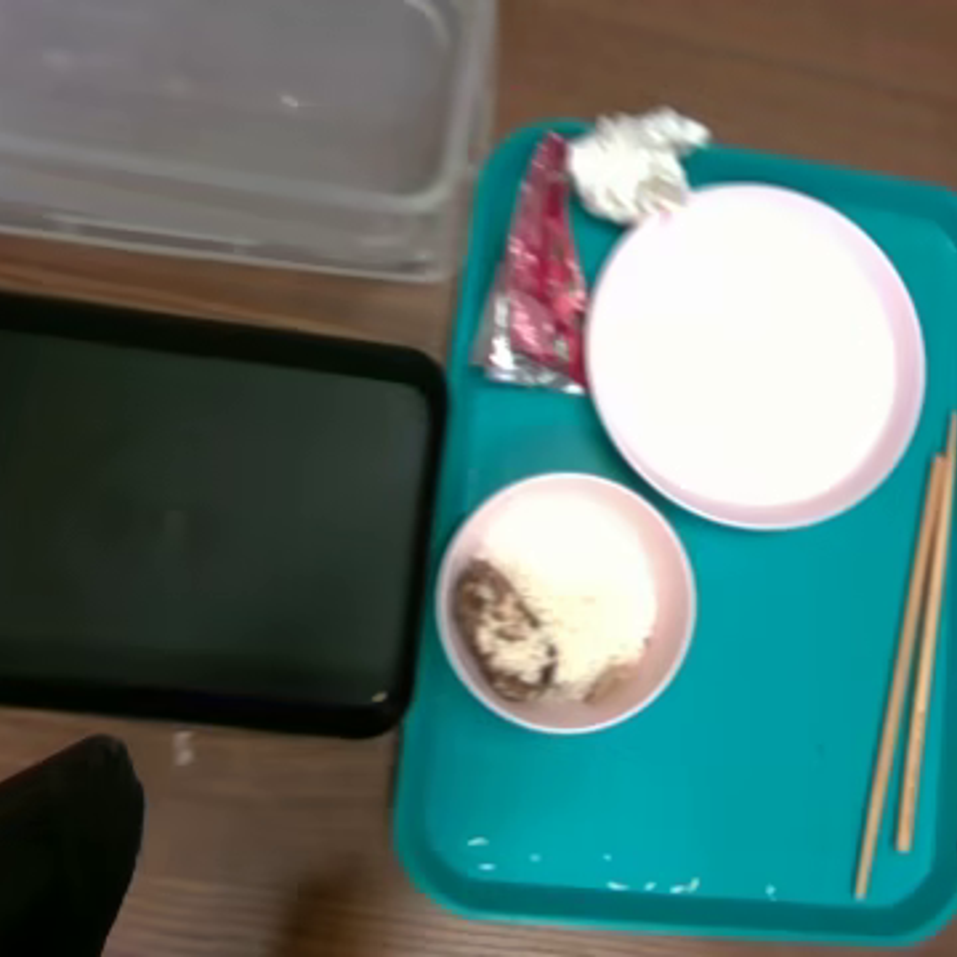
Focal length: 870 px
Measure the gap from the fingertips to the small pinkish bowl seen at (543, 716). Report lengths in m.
0.318 m.
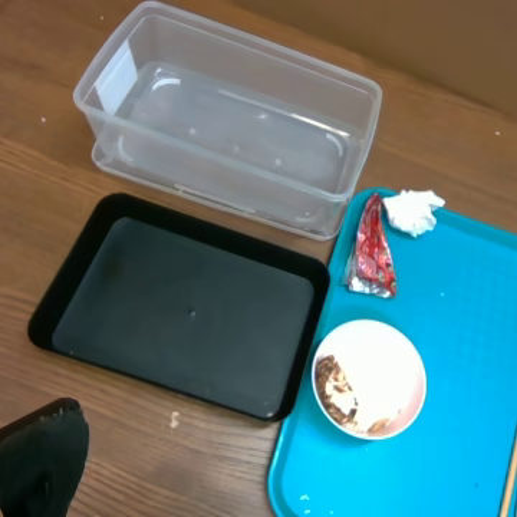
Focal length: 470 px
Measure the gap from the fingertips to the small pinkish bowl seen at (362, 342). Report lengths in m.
0.424 m.
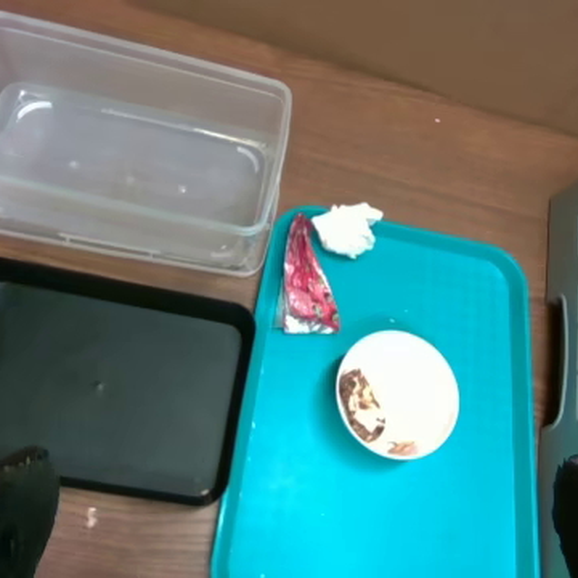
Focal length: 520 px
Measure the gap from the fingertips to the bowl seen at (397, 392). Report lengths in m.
0.436 m.
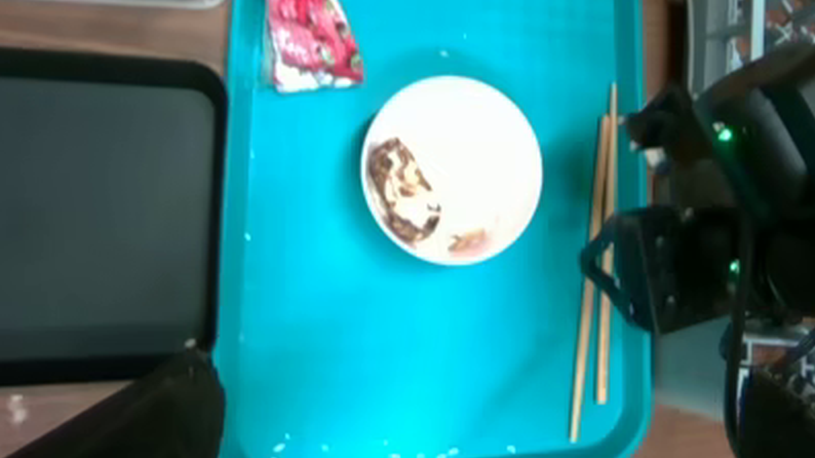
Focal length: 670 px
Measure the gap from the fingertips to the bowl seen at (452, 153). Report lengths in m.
0.369 m.
